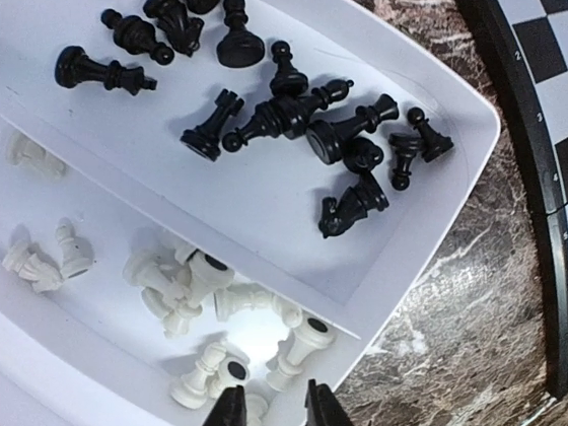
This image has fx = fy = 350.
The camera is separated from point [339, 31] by 12.7 cm.
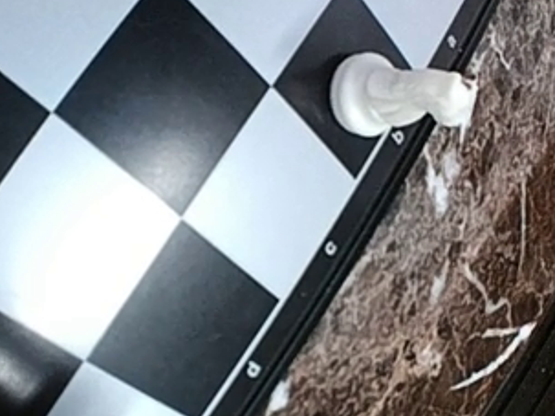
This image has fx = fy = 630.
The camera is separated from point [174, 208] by 11.3 cm.
